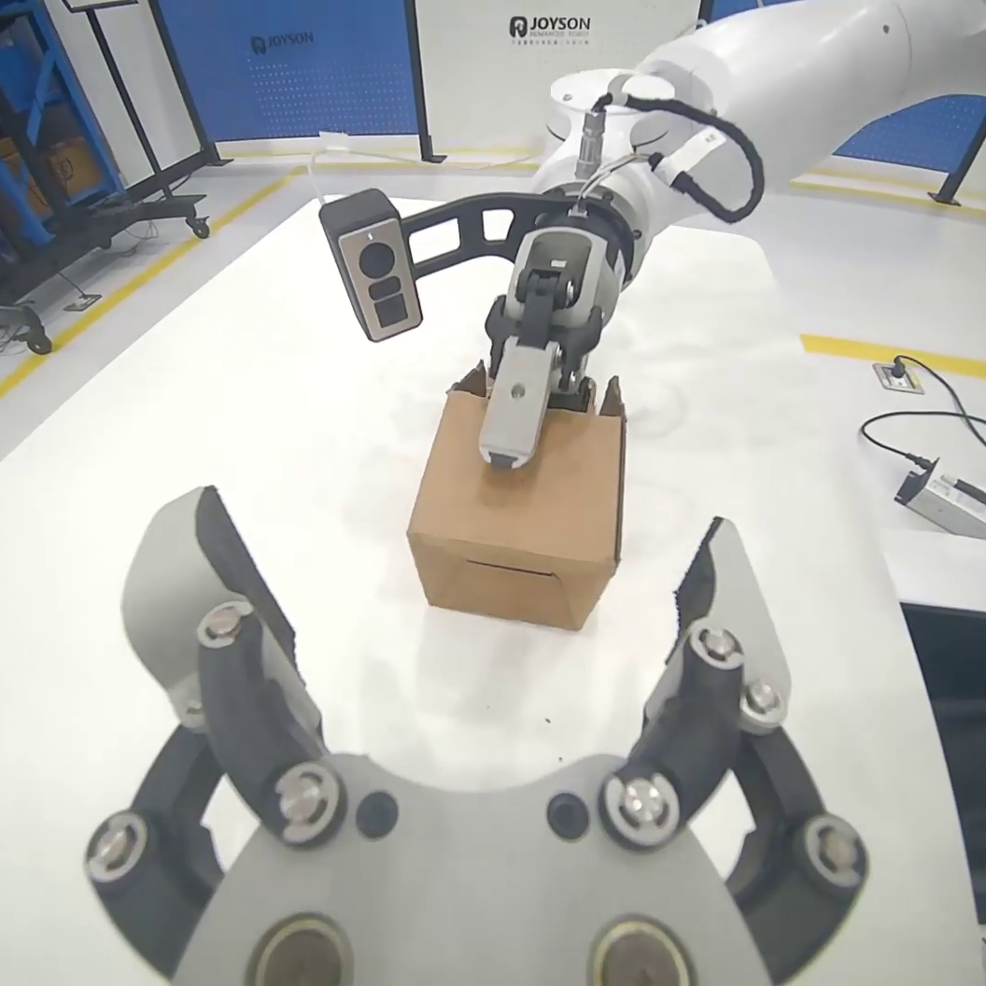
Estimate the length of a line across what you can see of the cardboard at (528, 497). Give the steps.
Physical size ≈ 8.3 cm
Endpoints: (420, 487), (622, 506)
Apparent size = √((622 - 420)² + (506 - 487)²) = 203 px
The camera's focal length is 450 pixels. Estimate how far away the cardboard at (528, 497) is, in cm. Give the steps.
Depth = focal length · physical size / apparent size = 450 · 8.3 / 203 = 18.4 cm
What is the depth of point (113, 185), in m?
2.236
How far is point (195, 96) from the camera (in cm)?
261.6
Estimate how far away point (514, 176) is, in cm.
241.4
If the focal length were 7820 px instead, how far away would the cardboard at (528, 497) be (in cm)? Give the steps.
Depth = focal length · physical size / apparent size = 7820 · 8.3 / 203 = 319.7 cm
